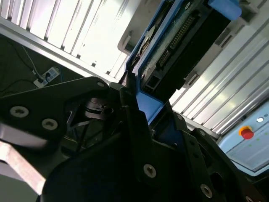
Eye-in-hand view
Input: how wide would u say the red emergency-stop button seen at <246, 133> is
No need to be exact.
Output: 0.03 m.
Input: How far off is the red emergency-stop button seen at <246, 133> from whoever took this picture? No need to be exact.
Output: 0.46 m.
